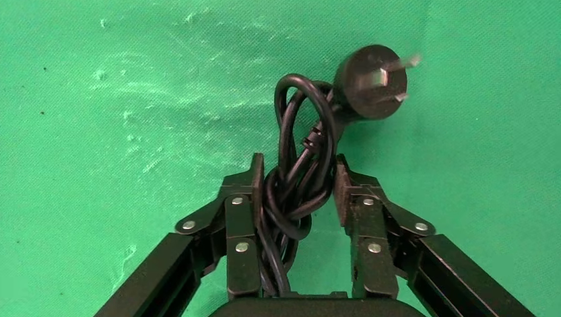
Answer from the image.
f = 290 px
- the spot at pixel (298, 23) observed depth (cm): 17.2
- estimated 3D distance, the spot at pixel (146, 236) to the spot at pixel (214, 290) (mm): 63
